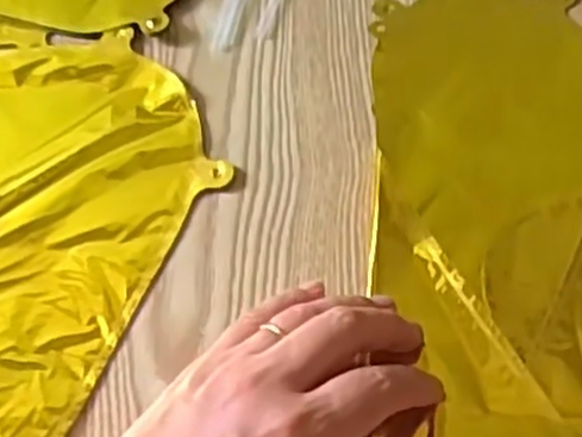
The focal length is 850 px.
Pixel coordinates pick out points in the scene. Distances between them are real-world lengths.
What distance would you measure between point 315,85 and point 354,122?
0.106 ft

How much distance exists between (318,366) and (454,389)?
0.067m

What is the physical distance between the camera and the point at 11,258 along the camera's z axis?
39.4 cm

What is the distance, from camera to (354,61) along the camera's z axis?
43.6 centimetres

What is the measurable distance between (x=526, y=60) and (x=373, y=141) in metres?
0.092

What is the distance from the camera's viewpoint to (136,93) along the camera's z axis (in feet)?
1.442

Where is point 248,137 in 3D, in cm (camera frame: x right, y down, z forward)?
(-2.1, -4.0, 41.8)

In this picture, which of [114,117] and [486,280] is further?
[114,117]

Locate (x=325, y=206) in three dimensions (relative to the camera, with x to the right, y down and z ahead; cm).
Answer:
(1.6, -0.6, 39.3)

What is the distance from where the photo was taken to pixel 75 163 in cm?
42.2

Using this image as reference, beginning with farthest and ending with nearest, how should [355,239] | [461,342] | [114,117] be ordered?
[114,117], [355,239], [461,342]

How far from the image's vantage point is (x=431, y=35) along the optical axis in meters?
0.440

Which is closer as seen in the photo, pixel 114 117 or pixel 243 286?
pixel 243 286

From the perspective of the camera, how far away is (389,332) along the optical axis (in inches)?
12.83

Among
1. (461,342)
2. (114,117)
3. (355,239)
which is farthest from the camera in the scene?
(114,117)

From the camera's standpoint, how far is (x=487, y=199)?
381 mm

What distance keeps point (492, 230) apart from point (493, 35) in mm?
121

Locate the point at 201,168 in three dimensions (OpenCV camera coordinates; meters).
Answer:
(-0.042, -0.024, 0.407)

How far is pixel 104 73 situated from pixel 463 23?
191 mm

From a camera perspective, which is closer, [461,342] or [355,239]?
[461,342]

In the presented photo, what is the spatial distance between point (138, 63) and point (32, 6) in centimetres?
7.6

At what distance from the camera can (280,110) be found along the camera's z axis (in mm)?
425

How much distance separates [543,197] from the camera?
0.376 m
